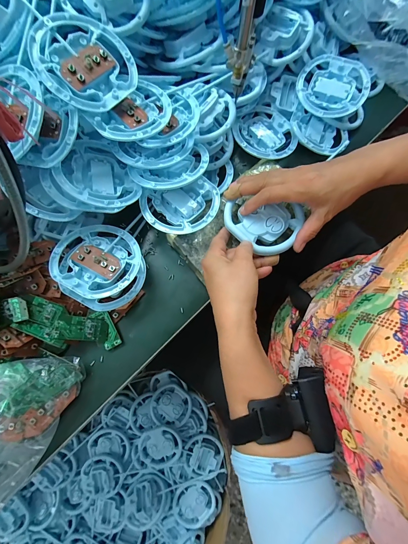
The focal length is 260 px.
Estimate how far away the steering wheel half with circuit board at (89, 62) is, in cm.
28.4
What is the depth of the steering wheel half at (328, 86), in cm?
39.5
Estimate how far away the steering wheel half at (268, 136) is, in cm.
40.7
